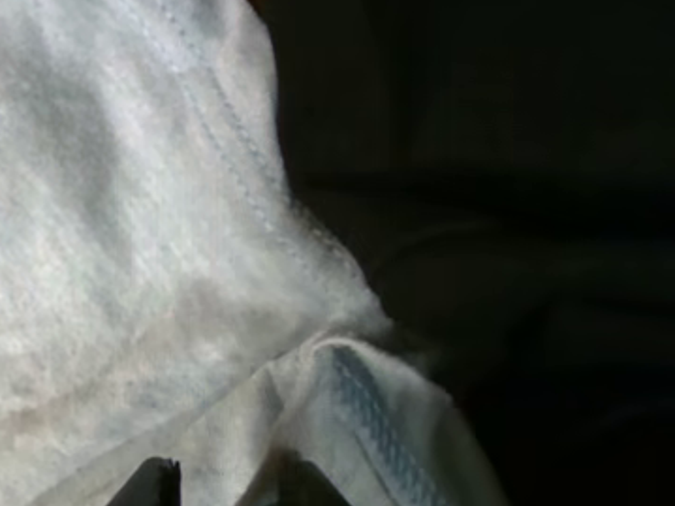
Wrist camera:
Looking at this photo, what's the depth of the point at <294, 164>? 115 mm.
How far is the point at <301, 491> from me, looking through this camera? 80 mm.
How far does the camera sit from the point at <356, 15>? 111 mm.
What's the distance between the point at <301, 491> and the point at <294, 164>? 59 mm.
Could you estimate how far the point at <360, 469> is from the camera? 112 mm.
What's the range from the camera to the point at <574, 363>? 111 mm.
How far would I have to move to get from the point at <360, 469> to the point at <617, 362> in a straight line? 47 mm.
